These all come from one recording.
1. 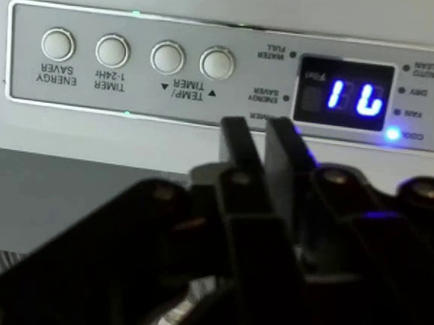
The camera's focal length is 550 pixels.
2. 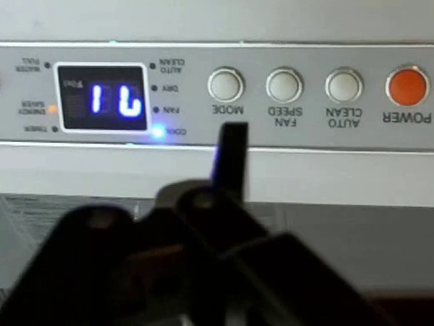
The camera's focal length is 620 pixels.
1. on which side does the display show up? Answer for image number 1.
Right.
